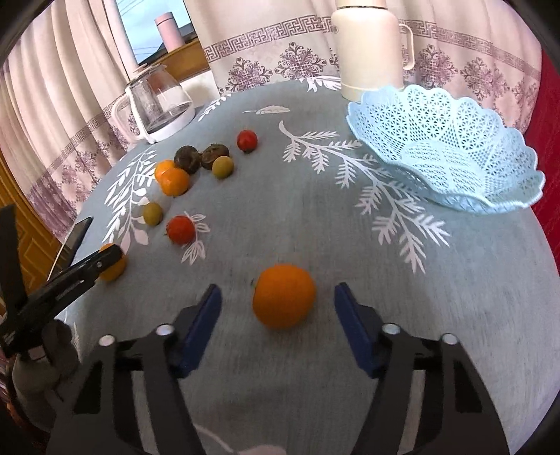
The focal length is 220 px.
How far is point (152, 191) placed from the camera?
28.4 cm

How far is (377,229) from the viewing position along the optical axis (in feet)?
0.497

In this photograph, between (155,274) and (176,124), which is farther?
(176,124)

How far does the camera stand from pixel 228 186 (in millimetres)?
234

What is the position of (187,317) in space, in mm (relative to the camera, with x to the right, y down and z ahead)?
(-38, 37, 80)

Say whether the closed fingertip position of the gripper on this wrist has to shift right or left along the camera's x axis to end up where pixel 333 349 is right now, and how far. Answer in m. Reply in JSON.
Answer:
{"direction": "right", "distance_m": 0.031}

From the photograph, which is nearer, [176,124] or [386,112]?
[386,112]

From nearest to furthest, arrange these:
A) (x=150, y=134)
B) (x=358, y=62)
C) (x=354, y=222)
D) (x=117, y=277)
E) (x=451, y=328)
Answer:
(x=451, y=328) < (x=354, y=222) < (x=117, y=277) < (x=358, y=62) < (x=150, y=134)

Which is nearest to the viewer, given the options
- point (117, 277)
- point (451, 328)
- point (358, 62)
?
point (451, 328)

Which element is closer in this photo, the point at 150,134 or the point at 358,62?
the point at 358,62

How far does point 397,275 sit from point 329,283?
4.7cm

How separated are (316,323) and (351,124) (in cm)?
15.6

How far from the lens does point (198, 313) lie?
8.3 cm

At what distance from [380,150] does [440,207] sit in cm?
8.3

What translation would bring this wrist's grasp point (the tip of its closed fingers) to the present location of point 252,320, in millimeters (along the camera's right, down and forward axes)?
(-18, 23, 4)

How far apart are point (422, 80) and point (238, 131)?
0.524 metres

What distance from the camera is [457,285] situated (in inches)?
4.12

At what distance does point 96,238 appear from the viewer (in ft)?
0.846

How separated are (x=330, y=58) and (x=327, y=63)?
0.017 metres

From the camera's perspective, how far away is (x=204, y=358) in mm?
120

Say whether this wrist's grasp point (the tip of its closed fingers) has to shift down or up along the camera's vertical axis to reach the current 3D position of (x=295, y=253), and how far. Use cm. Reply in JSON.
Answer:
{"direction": "up", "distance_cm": 2.0}

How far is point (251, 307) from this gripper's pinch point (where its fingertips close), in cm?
2.7

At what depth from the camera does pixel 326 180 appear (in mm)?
199

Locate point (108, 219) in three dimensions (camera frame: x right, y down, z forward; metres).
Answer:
(-0.289, -0.020, 0.283)

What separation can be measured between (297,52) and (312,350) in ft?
2.063

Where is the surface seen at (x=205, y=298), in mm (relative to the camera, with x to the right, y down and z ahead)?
(-34, 32, 94)

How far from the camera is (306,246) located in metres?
0.160
